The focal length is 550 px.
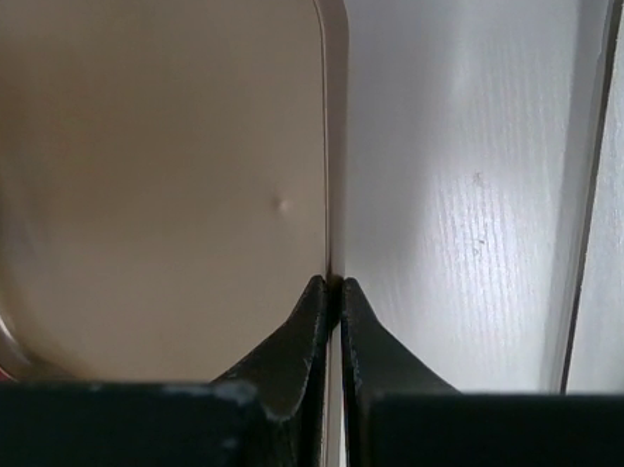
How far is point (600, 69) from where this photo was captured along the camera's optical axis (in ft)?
0.638

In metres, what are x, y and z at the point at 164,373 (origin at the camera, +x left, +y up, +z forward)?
(0.063, -0.060, 0.241)

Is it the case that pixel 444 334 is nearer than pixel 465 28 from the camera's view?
No

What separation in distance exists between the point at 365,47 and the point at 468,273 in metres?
0.108

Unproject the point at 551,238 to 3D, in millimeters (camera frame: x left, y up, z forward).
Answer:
(-100, -2, 224)

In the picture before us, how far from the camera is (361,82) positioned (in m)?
0.230

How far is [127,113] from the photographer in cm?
19.0

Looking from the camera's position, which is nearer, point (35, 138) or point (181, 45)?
point (181, 45)

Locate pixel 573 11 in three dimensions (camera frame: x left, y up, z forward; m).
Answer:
(-0.095, 0.080, 0.191)

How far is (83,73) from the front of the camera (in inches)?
7.50

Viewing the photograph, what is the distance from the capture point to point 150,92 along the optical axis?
7.21 inches

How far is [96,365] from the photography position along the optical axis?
255mm

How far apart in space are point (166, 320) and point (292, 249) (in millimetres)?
73

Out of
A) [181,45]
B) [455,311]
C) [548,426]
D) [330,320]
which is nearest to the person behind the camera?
[548,426]

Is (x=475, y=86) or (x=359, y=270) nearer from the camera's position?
(x=475, y=86)

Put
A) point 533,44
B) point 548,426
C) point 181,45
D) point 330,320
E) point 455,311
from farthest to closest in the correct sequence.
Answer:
point 455,311
point 533,44
point 181,45
point 330,320
point 548,426

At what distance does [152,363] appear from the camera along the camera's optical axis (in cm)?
24.1

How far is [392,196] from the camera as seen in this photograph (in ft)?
0.798

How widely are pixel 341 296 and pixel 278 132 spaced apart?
6.1 cm

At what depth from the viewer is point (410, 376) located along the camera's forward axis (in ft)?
0.269

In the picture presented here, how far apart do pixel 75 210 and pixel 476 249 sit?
0.542 ft

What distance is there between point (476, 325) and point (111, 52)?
7.38 inches

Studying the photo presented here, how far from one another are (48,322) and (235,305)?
0.339 feet
